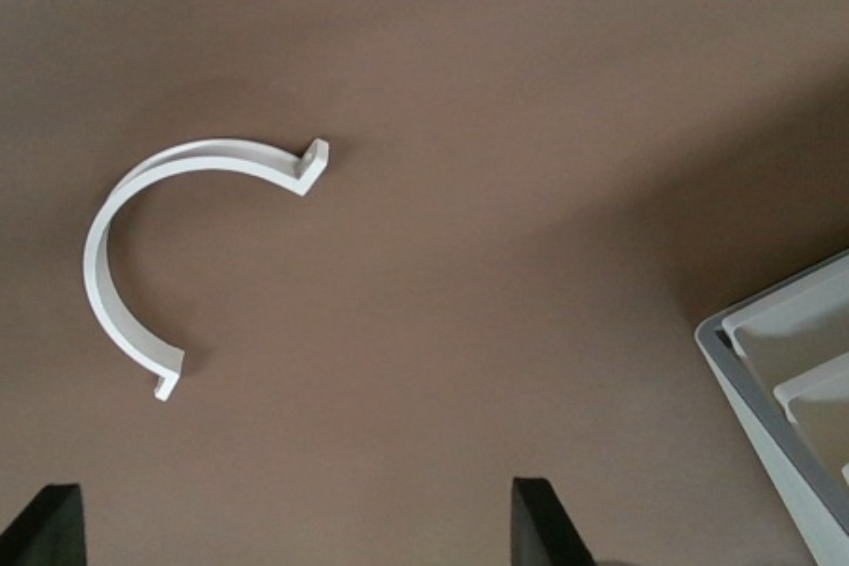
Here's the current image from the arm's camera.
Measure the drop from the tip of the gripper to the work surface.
263 millimetres.
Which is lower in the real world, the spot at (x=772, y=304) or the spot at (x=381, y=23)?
The spot at (x=381, y=23).
